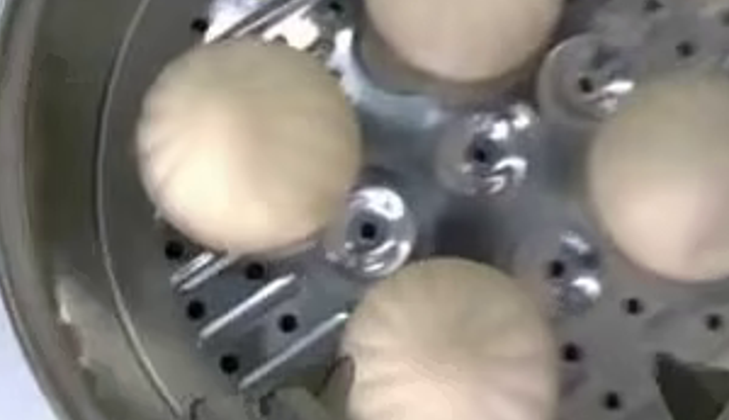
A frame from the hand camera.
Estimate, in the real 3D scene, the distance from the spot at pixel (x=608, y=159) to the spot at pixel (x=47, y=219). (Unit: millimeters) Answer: I'd say 184 millimeters.
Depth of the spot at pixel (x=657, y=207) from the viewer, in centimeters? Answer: 26.0 centimeters or so.
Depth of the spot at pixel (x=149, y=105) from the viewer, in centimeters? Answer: It's 28.2 centimeters away.
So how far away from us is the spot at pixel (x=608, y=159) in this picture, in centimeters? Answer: Maybe 27.3 centimeters.
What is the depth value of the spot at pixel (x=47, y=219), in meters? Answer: Around 0.259 meters.
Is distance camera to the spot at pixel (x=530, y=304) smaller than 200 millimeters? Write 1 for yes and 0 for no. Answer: 0
